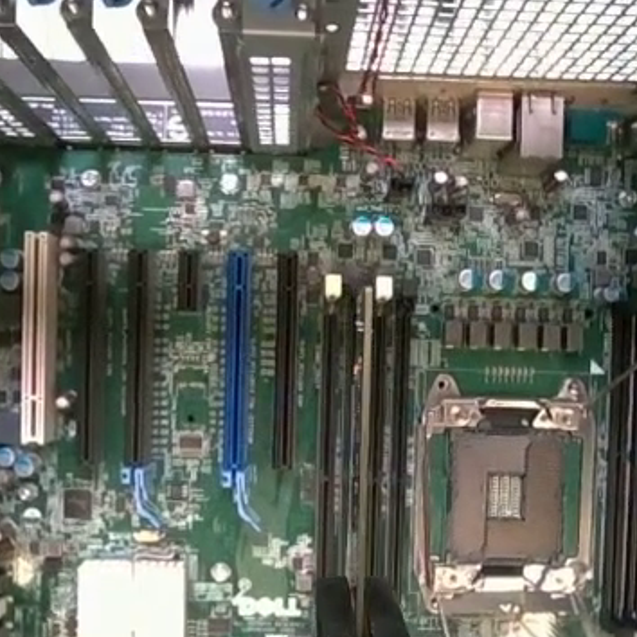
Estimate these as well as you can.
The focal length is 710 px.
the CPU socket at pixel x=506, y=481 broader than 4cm yes
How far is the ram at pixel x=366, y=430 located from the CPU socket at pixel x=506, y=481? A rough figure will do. 6cm
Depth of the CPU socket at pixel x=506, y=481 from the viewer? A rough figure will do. 30cm
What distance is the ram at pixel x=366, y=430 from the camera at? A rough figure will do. 30cm
